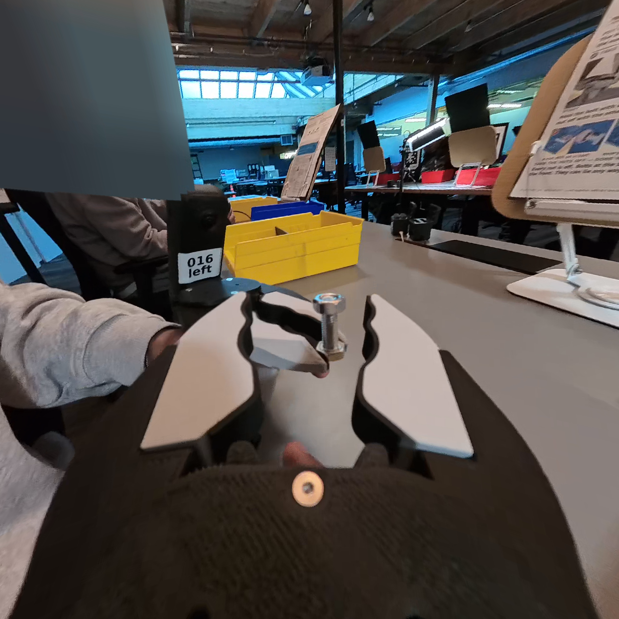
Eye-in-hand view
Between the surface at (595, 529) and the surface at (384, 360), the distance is 20 centimeters.
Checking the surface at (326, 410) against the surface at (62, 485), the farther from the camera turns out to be the surface at (326, 410).
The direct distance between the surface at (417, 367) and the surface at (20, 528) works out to 29 centimeters.
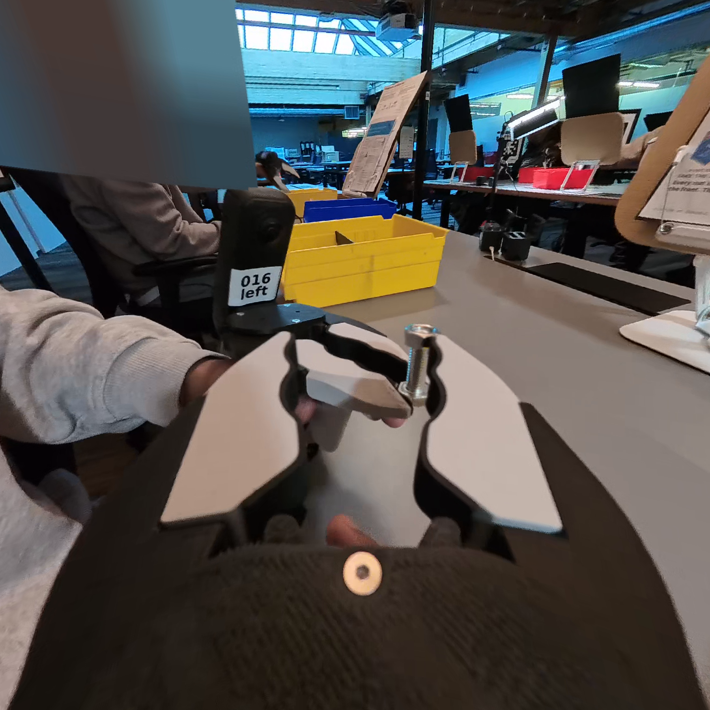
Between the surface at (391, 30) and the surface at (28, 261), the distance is 649 centimeters.
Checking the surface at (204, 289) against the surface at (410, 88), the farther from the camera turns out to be the surface at (410, 88).
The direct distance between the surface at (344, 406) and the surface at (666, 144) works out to 49 centimeters.
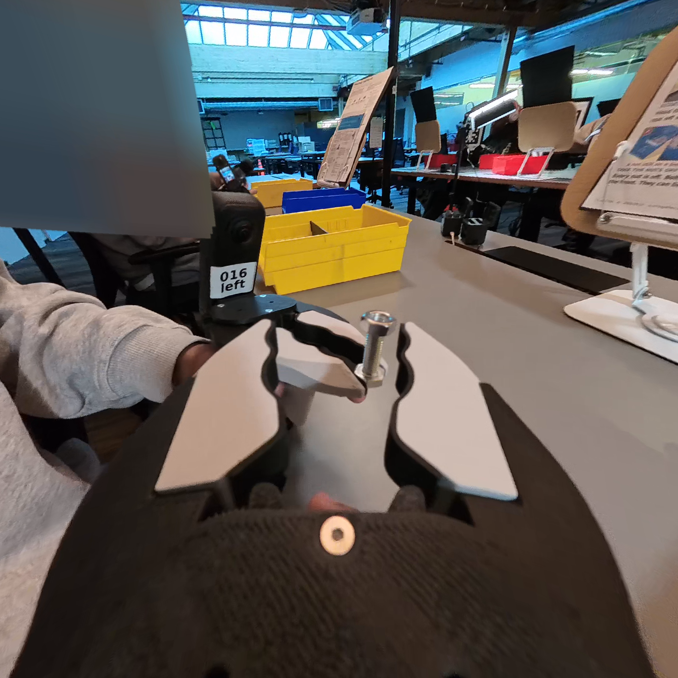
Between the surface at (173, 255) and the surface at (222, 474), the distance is 102 centimeters.
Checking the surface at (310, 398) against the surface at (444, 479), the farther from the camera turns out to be the surface at (310, 398).
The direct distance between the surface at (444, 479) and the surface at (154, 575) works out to 6 centimeters.
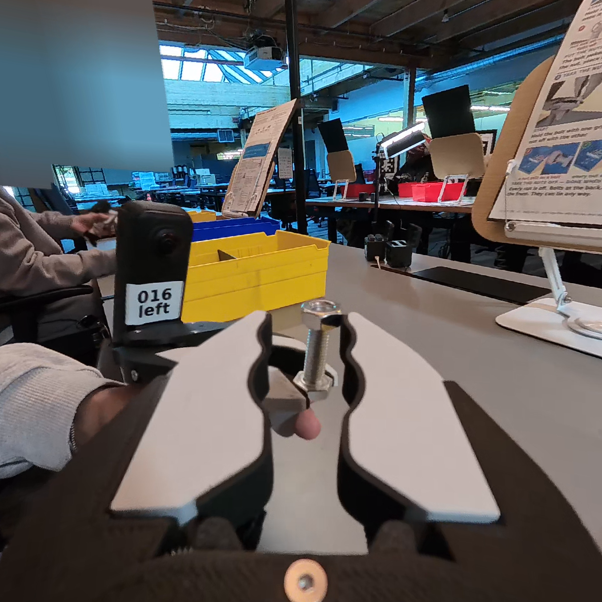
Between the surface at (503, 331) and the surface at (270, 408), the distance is 45 centimeters.
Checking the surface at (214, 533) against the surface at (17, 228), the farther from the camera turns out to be the surface at (17, 228).
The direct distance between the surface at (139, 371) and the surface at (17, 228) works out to 95 centimeters.
